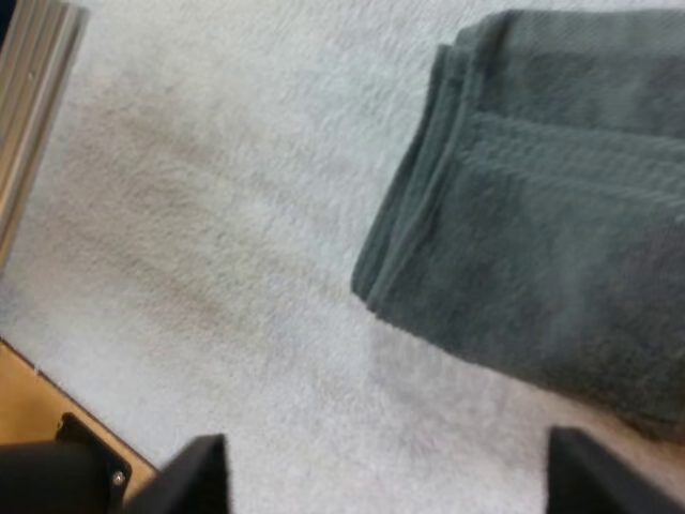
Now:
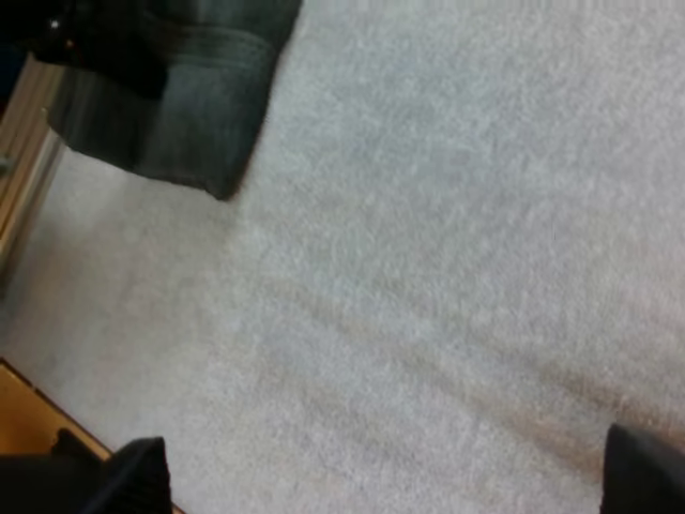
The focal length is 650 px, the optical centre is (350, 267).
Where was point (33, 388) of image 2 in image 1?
[36, 370]
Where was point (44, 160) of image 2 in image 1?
[32, 129]
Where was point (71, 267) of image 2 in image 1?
[66, 243]
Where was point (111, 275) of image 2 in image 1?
[108, 252]
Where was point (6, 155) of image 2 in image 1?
out of view
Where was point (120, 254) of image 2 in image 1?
[115, 229]
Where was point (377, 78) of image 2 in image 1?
[383, 26]
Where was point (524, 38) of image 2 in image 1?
out of view
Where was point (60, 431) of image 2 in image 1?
[64, 415]
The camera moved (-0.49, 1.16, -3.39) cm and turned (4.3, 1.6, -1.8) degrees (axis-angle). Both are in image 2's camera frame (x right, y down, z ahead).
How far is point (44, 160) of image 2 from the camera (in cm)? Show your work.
In image 1: (32, 129)
Lens distortion: small
With the camera's turn undone = (32, 129) rotated by (-4.3, -1.6, 1.8) degrees = (17, 168)
Parallax in x = 17 − 44 = -27 px
Pixels from centre = 17 − 350 = -333 px
Depth = (focal length × move right − pixels from centre × move ahead) ÷ parallax = (650 × (-0.49) − (-333) × (-3.39)) ÷ (-27) = (-318.5 − 1128.87) ÷ (-27) = -1447.37 ÷ (-27) = 53.6 cm
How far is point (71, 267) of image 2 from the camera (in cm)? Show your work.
In image 1: (66, 243)
Lens distortion: small
With the camera's turn undone = (66, 243) rotated by (-4.3, -1.6, 1.8) degrees = (44, 282)
Parallax in x = 44 − 71 = -27 px
Pixels from centre = 44 − 350 = -306 px
Depth = (focal length × move right − pixels from centre × move ahead) ÷ parallax = (650 × (-0.49) − (-306) × (-3.39)) ÷ (-27) = (-318.5 − 1037.34) ÷ (-27) = -1355.84 ÷ (-27) = 50.2 cm
